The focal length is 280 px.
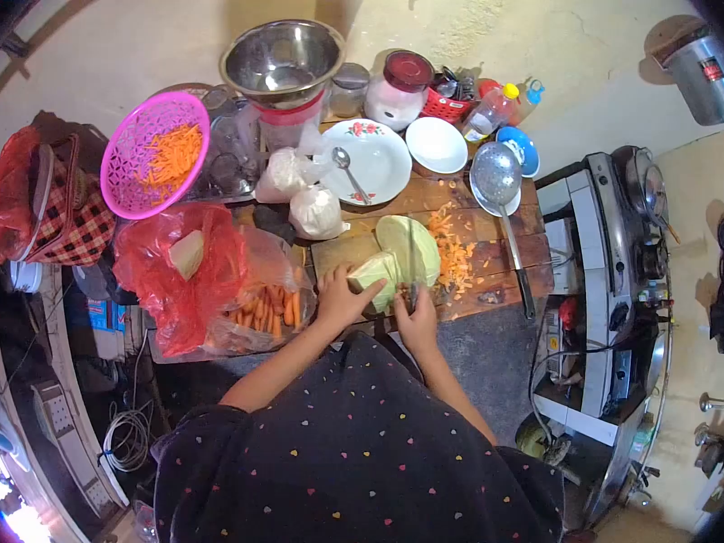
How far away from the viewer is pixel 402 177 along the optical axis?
0.57m

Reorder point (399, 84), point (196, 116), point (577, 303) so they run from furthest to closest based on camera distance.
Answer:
point (577, 303), point (399, 84), point (196, 116)

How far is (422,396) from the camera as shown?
29.9cm

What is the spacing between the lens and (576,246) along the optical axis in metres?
1.26

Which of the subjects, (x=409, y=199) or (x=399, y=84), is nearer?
(x=399, y=84)

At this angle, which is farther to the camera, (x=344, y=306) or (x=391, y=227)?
(x=391, y=227)

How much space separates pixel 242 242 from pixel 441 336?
1194 mm

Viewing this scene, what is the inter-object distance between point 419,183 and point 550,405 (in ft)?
5.46

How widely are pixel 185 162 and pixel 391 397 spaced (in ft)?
1.77

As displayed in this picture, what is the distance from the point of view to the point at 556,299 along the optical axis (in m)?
1.45

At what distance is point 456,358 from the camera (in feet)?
4.61

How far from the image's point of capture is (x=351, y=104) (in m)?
0.58

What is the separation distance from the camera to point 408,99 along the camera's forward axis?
53.1cm

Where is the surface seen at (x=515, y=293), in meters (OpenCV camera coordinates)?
(0.405, 0.056, 0.658)

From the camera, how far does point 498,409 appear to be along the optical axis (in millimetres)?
1444

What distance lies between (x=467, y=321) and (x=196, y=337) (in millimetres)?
1314

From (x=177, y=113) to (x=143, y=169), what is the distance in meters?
0.14

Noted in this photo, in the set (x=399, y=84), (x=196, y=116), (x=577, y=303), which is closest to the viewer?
(x=196, y=116)

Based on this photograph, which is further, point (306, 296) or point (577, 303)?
point (577, 303)

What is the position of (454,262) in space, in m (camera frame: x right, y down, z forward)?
(0.213, -0.020, 0.621)

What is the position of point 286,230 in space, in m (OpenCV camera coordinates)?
(-0.151, -0.083, 0.545)

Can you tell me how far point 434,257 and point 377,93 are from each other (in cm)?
38.3

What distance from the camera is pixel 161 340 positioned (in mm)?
438
